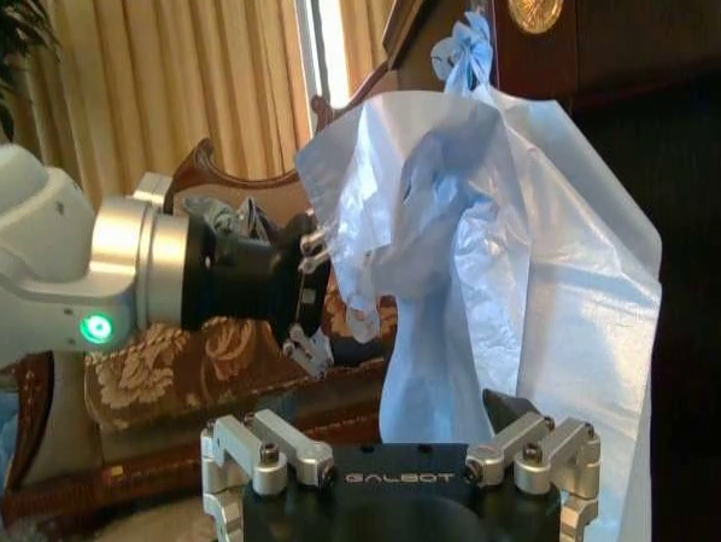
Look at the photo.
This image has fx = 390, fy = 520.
Identify whichever of the spot at 528,79 and the spot at 81,22 lies farther from the camera.
Answer: the spot at 81,22
Between the spot at 80,15 and the spot at 537,200, which is further from where the shot was taken?
Answer: the spot at 80,15
What distance separates the spot at 642,531 from the camera?
Answer: 0.21 m
Report the depth value at the spot at 223,39.
Answer: 2.35 m
How far away does the spot at 136,89 sit from the point where this was shot?
Answer: 2.39 m
